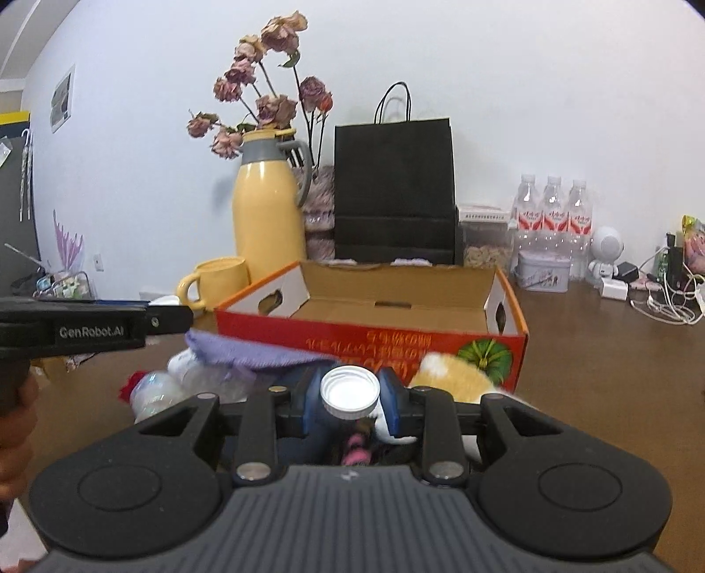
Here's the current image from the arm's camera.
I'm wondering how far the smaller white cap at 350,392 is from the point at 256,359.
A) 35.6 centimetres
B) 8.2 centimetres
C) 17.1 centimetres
C)
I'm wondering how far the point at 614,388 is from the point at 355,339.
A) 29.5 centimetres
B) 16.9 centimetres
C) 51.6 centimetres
A)
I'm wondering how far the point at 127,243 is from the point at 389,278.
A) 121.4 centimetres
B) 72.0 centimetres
A)
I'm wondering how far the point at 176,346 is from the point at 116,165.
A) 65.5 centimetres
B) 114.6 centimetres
B)
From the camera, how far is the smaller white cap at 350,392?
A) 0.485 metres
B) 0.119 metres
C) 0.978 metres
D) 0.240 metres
B)
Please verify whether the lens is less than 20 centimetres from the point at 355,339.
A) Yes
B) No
B)
